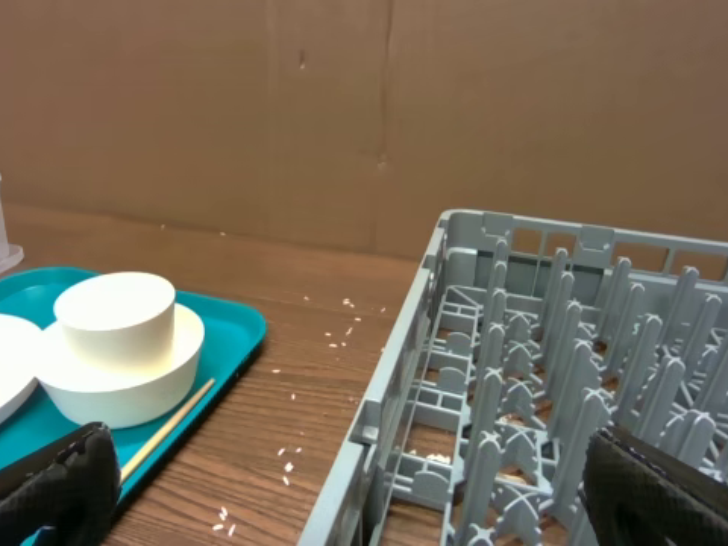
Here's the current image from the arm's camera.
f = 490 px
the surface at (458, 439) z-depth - 0.338 m
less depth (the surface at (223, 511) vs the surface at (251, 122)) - the surface at (223, 511)
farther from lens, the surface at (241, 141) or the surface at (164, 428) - the surface at (241, 141)
